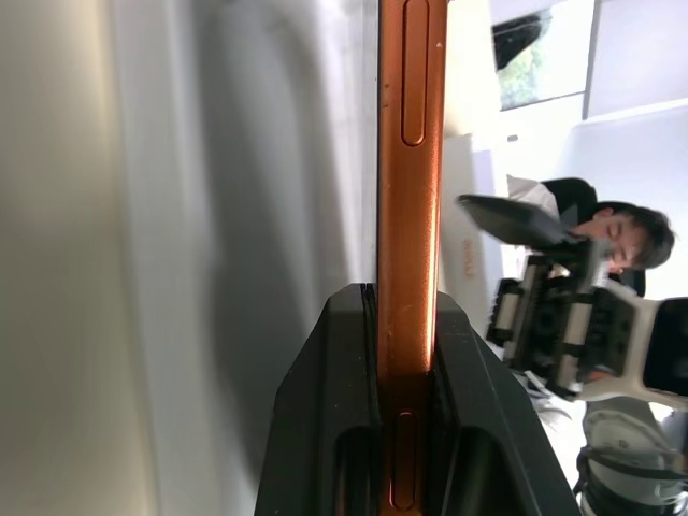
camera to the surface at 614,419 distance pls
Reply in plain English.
From the viewpoint of this photo, the surface at 614,419 is 279 mm away.
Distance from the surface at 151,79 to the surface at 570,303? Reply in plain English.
The distance separating the surface at 570,303 and the surface at 151,79 is roughly 194 mm.
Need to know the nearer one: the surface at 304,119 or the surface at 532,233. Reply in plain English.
Out of the surface at 304,119 and the surface at 532,233, closest to the camera is the surface at 304,119.
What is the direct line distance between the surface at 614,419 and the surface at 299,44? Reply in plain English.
The actual distance between the surface at 614,419 and the surface at 299,44 is close to 298 mm.
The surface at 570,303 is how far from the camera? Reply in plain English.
Along the camera's viewing axis, the surface at 570,303 is 199 mm out.
